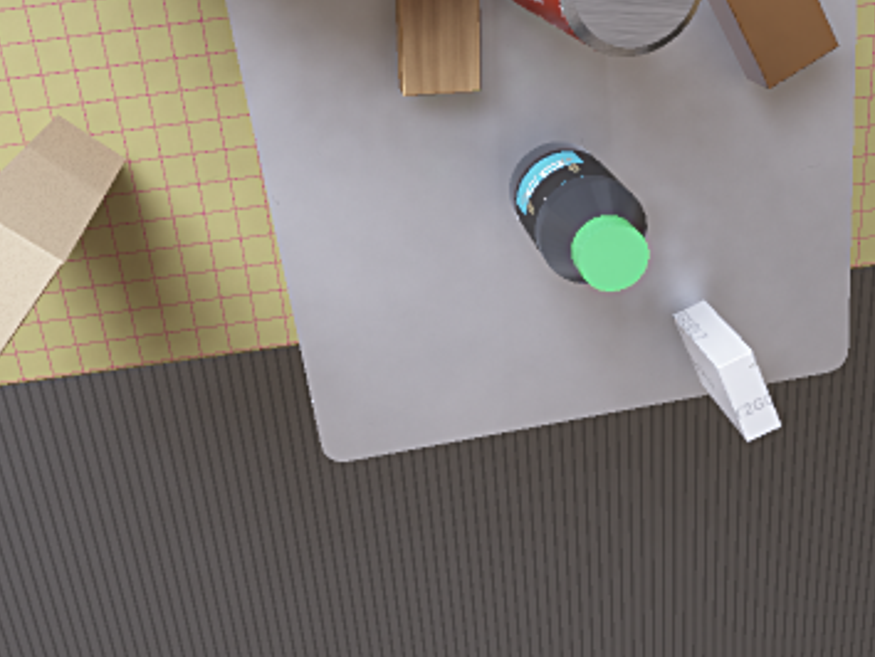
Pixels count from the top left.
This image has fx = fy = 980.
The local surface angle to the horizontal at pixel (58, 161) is 90 deg.
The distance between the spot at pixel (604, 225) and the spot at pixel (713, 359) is 12.6 centimeters.
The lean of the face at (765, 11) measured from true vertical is 90 deg.
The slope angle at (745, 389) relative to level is 1 deg.
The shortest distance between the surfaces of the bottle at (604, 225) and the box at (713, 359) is 7.9 centimeters.
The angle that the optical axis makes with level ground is 63 deg.
